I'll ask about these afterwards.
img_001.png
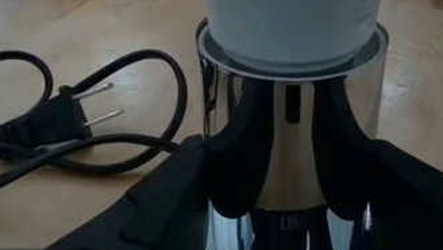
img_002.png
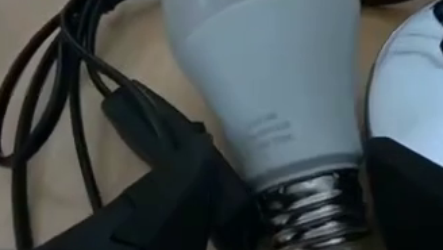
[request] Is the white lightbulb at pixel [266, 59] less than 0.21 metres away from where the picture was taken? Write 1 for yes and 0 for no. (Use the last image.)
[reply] 1
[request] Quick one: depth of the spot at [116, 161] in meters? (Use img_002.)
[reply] 0.159 metres
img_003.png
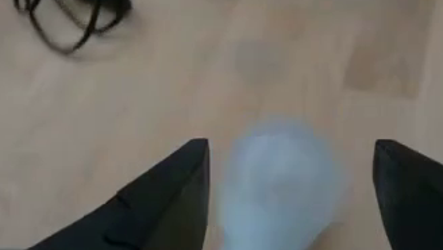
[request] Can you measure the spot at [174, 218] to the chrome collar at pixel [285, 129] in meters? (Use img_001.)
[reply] 0.027 metres
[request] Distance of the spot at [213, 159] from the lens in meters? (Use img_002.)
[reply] 0.109 metres
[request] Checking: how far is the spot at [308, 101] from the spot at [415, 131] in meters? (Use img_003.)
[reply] 0.063 metres
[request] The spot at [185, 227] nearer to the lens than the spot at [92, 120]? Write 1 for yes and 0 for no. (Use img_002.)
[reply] 1
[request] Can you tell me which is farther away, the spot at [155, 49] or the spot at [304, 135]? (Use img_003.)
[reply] the spot at [155, 49]
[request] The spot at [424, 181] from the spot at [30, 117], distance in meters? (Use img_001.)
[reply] 0.163 metres
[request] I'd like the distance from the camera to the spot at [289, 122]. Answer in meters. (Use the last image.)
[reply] 0.258 metres
